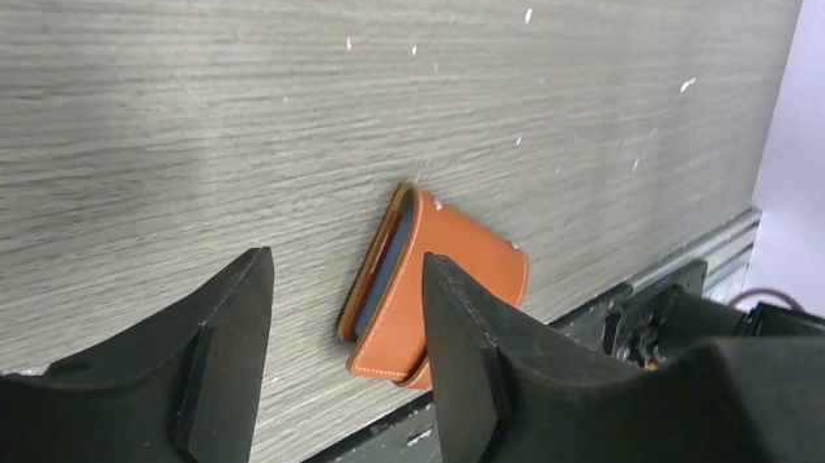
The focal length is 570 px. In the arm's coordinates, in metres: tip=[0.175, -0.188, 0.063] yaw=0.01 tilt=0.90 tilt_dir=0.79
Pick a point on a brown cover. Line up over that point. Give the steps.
Brown cover: pixel (388, 356)
Spot straight below the gripper: (233, 211)
Offset right in the image ~ 0.059 m
Offset up in the image ~ -0.074 m
Image right, in the arm's axes = (cos(yaw), sin(yaw)) = (cos(0.01), sin(0.01)) = (1.000, 0.010)
Image up, in the arm's axes = (-sin(yaw), cos(yaw)) = (-0.010, 1.000)
Move = offset right * image right + offset up * image up = 0.059 * (1.000, 0.010) + (-0.074) * (-0.010, 1.000) = (0.060, -0.073) m
Target = tip + move = (0.175, -0.188) + (0.060, -0.073) = (0.235, -0.261) m
Length of the move = sqrt(0.060**2 + (-0.073)**2) = 0.094 m
Already lined up (within 0.02 m)? 0.094 >= 0.02, so no
